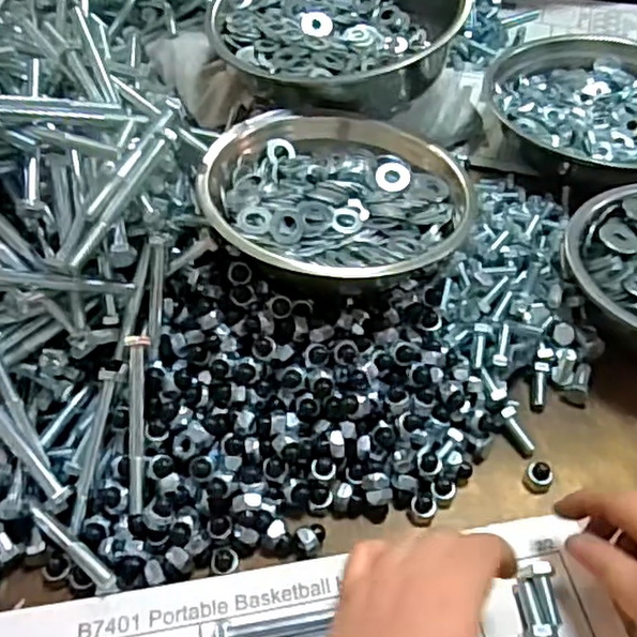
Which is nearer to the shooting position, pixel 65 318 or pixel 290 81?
pixel 65 318

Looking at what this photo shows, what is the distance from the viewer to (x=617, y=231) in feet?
1.638

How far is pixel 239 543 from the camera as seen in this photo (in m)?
0.410

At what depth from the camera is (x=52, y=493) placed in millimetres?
416

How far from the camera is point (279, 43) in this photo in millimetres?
579

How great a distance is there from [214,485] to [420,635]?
0.526ft

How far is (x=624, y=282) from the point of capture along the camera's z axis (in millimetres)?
469

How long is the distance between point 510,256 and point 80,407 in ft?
1.061

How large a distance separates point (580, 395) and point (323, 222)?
0.216 m

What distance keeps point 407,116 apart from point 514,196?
120 millimetres

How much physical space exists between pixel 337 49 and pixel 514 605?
0.446m

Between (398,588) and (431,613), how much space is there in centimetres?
2.1

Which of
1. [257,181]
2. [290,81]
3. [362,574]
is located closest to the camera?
[362,574]

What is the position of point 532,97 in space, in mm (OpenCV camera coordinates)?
(210, -217, 658)

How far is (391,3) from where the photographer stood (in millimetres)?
630

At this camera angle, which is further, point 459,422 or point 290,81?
point 290,81

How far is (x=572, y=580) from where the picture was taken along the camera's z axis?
0.383 m

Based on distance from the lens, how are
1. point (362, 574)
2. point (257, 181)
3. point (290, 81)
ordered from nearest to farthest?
point (362, 574), point (257, 181), point (290, 81)

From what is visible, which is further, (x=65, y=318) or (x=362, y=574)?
(x=65, y=318)

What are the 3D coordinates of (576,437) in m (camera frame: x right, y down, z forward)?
(0.174, 0.080, 0.461)

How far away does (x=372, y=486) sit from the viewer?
1.379 ft

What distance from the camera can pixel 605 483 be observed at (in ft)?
1.441

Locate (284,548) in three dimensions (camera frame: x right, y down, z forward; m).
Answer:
(-0.020, 0.133, 0.405)
